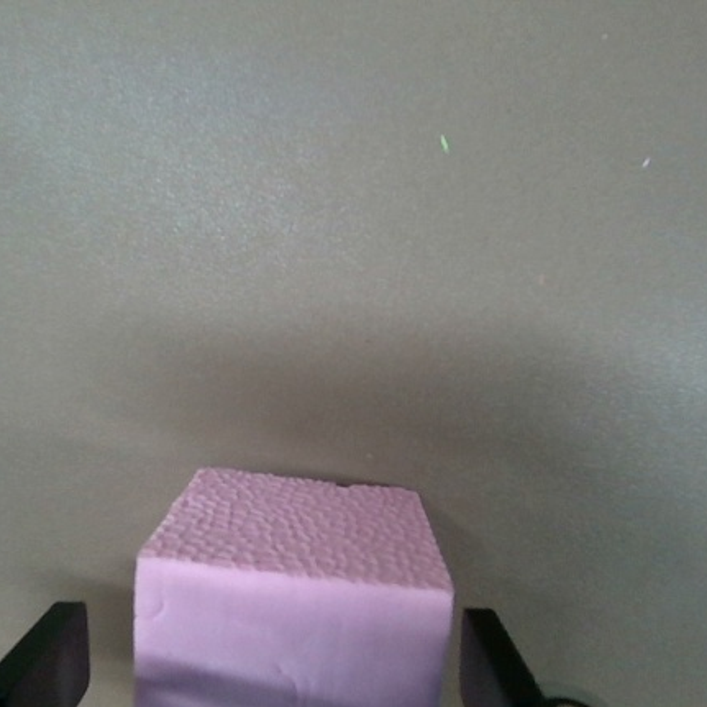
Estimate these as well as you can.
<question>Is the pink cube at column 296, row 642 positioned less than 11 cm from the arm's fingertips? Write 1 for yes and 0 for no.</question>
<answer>1</answer>
